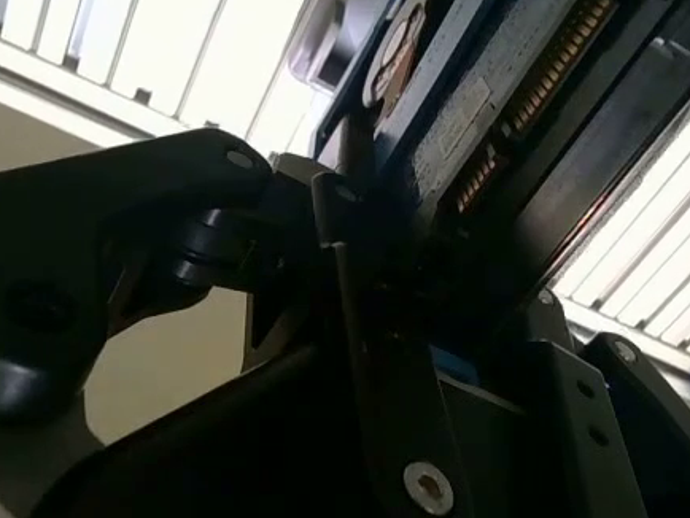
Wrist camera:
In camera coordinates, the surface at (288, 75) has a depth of 337 mm.
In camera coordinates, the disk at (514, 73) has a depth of 103 mm.
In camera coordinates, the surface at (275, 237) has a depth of 110 mm.
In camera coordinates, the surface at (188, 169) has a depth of 102 mm.
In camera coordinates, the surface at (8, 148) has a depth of 376 mm.
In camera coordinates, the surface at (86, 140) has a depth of 369 mm.
